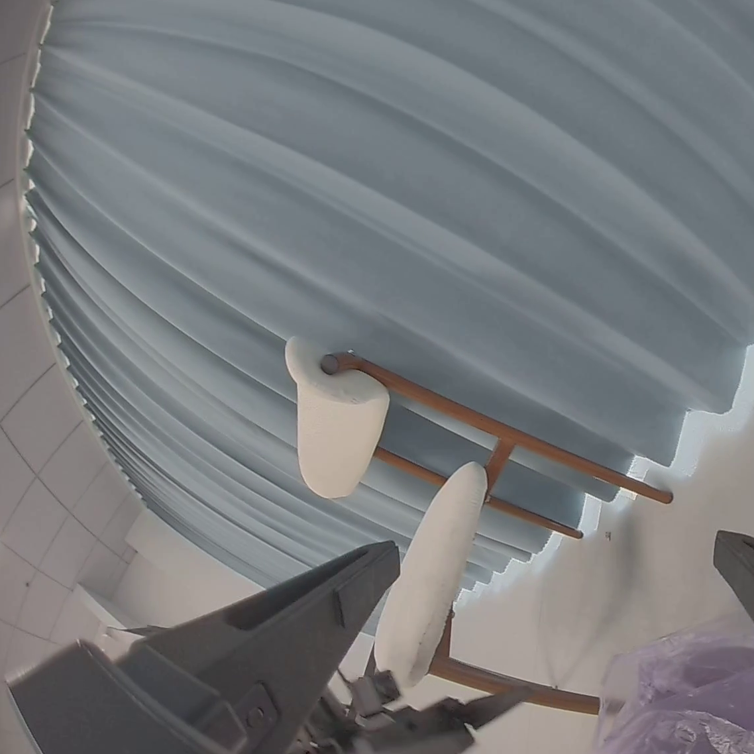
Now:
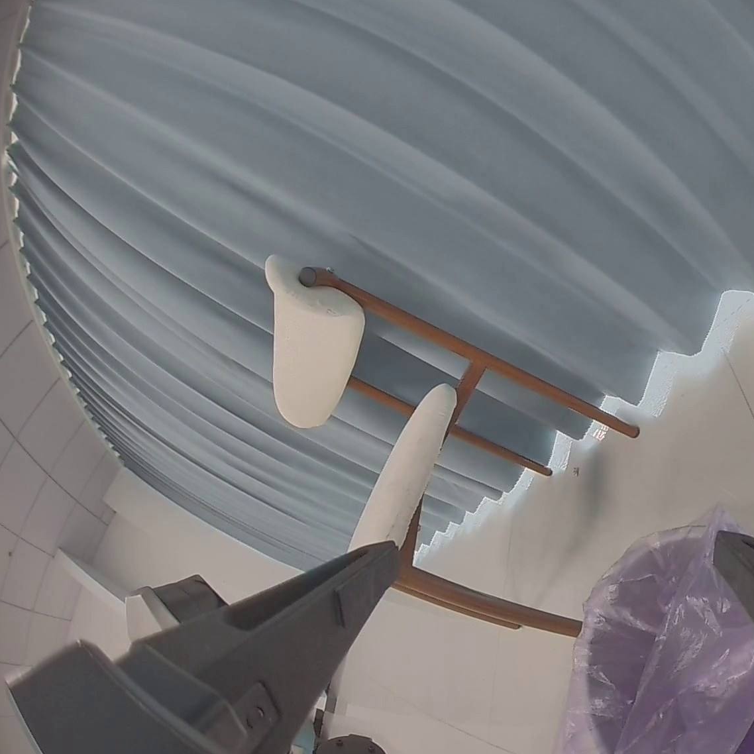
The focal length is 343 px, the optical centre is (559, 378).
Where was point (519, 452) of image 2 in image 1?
[548, 516]
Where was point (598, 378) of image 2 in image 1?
[628, 442]
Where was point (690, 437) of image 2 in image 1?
[725, 500]
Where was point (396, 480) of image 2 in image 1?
[430, 573]
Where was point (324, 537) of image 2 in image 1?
hidden
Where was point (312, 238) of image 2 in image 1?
[332, 313]
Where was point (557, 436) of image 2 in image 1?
[587, 499]
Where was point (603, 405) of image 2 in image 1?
[633, 469]
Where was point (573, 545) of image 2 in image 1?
[608, 611]
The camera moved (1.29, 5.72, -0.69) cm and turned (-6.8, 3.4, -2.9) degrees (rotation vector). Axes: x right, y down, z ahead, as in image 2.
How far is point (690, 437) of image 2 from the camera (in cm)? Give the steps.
Match in image 1: (725, 500)
Lens distortion: too large to triangulate
Depth ≈ 62.7 cm
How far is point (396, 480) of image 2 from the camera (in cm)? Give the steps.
Match in image 1: (430, 573)
Lens distortion: too large to triangulate
Depth ≈ 41.4 cm
